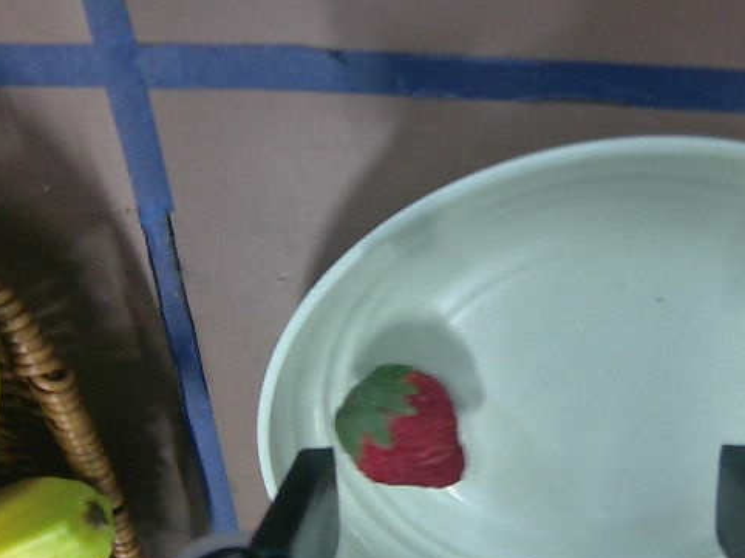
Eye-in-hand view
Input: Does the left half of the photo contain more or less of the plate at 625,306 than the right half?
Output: less
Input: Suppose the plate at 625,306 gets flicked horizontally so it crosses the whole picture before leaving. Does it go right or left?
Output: left
